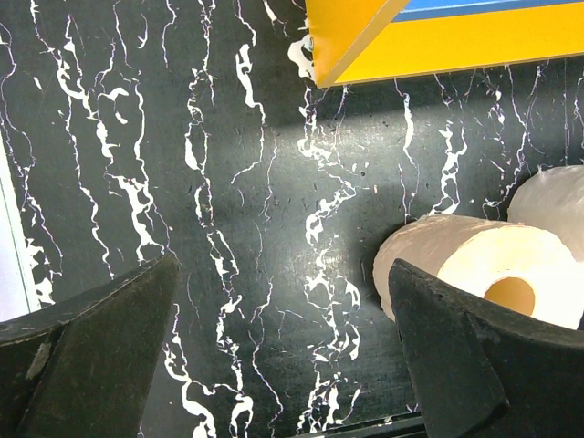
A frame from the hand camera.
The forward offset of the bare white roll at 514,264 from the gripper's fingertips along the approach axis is 2.0 inches.
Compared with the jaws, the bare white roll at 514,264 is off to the right.
